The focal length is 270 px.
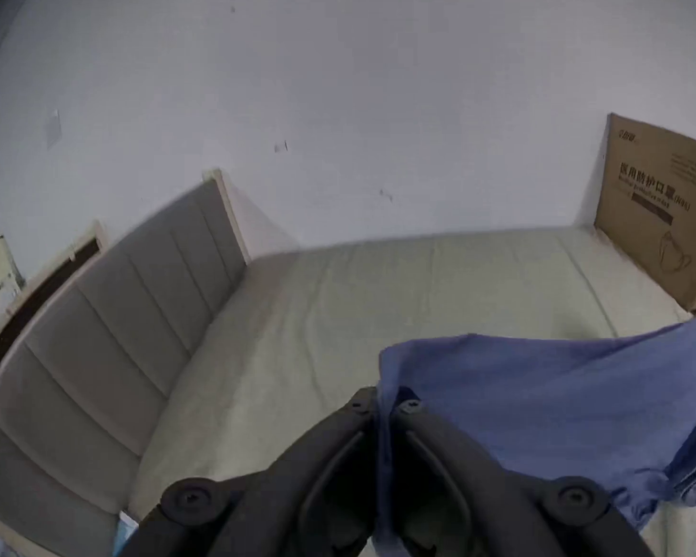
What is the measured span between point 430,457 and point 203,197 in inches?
36.92

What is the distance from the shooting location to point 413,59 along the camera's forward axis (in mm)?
627

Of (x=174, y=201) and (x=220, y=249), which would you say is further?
(x=220, y=249)

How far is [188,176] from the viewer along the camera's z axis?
2.980 ft

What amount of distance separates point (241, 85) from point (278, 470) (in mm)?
1012

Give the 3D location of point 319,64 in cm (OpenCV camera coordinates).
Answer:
(-10.9, -65.2, 66.5)

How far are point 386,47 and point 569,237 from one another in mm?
917

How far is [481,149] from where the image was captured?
2.478 feet

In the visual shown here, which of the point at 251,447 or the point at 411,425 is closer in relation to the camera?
the point at 411,425

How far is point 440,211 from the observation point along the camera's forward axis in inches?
35.35

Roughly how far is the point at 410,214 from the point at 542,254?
1.563ft

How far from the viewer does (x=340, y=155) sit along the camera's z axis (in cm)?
83.2

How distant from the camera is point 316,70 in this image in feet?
2.220

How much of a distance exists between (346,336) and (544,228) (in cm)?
86.8

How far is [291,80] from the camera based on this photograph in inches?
27.62

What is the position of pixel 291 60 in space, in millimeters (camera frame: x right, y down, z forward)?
(-200, -673, 662)

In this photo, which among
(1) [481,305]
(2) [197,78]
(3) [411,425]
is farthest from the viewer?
(2) [197,78]

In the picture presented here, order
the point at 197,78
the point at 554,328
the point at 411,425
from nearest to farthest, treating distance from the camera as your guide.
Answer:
the point at 411,425 → the point at 554,328 → the point at 197,78

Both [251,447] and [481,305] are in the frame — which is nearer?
[251,447]

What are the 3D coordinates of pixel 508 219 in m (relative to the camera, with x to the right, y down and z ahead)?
(0.592, -0.223, 0.875)

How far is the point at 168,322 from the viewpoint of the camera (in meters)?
0.598

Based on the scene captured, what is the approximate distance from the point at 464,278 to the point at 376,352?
0.337 meters

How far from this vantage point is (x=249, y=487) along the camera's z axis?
2.08 inches
